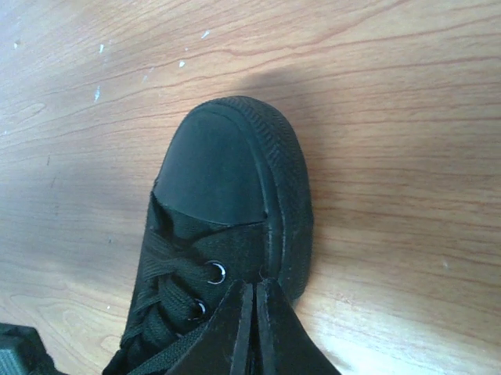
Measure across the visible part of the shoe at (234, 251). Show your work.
Real size ≈ 7.5 cm
Edge pixels: (145, 228), (308, 271)
Apparent size = sqrt((308 - 145)^2 + (271 - 228)^2) = 169 px
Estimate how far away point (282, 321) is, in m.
0.07
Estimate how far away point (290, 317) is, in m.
0.07
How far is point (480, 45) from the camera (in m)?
0.11
